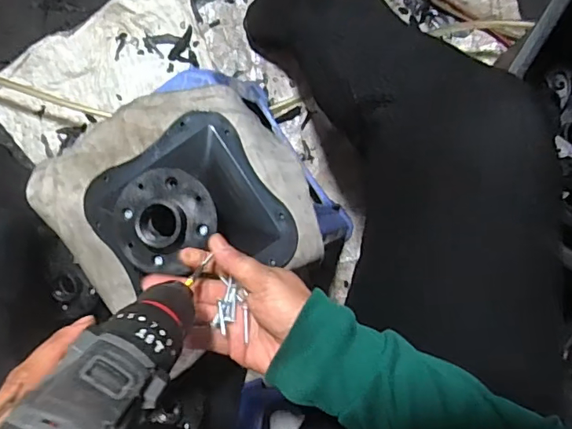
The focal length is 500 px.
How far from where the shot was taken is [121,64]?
0.806m

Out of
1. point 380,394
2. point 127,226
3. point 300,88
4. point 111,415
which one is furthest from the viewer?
point 300,88

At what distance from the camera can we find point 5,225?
64.9 cm

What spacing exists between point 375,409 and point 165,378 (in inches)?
6.01

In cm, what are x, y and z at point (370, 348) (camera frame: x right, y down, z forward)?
(5.9, 9.3, 34.9)

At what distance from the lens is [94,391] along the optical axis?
0.229 metres

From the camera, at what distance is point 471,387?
34.0cm

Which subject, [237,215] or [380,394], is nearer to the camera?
[380,394]

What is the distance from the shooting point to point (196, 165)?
1.720 feet

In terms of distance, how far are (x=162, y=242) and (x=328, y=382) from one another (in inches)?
7.91

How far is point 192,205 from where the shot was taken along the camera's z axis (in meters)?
0.461

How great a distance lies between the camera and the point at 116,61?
2.645 ft

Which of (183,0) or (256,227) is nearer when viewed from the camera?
(256,227)

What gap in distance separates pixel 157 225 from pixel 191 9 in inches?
18.33

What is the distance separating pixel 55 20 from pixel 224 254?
2.189 feet

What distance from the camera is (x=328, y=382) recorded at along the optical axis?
0.344m

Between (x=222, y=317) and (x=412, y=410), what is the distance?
0.152 m

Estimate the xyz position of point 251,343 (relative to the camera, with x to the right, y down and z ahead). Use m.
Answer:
(-0.027, 0.100, 0.388)

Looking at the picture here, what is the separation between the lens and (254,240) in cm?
52.4

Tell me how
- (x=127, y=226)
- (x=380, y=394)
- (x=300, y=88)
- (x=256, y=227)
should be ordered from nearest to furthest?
(x=380, y=394)
(x=127, y=226)
(x=256, y=227)
(x=300, y=88)

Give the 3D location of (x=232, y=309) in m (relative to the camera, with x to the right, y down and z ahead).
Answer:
(-0.042, 0.074, 0.393)

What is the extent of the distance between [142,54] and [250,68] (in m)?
0.175

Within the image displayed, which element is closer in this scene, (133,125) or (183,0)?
(133,125)
